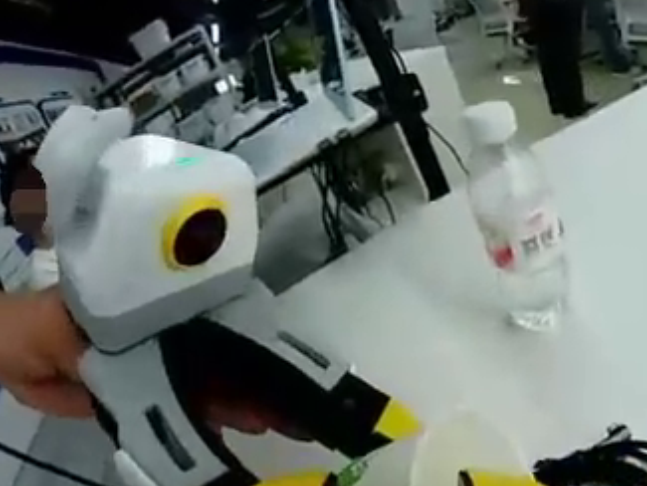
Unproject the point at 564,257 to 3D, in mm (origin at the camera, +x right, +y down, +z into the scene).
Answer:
(170, 8, 264)

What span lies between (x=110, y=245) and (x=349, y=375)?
106 millimetres

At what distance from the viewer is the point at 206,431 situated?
0.419ft

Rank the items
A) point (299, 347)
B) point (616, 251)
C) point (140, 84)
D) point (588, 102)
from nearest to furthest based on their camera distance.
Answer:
point (299, 347) → point (616, 251) → point (588, 102) → point (140, 84)

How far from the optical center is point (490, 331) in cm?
31.7

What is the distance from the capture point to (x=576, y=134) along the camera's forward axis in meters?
0.524

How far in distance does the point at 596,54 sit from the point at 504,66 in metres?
1.212

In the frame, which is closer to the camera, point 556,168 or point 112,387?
point 112,387

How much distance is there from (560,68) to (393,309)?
2540 millimetres

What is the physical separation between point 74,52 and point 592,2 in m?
4.994

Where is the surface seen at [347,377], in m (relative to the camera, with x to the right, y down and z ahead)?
(0.009, 0.055, 0.166)

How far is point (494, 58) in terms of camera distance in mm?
4062

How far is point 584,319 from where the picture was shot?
0.275 m

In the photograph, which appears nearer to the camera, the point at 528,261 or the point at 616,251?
the point at 528,261

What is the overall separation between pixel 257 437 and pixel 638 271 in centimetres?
36.5

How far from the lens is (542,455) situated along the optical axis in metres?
0.209

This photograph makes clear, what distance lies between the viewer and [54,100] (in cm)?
326.1

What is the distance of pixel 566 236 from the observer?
362mm

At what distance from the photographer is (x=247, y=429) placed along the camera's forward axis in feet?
0.593

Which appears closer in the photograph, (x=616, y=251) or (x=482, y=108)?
(x=482, y=108)

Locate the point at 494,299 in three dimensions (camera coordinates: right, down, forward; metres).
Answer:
(0.149, 0.048, 0.344)

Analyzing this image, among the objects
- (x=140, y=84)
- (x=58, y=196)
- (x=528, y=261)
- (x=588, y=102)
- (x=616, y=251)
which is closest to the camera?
(x=58, y=196)

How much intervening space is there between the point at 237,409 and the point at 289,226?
2.923 feet
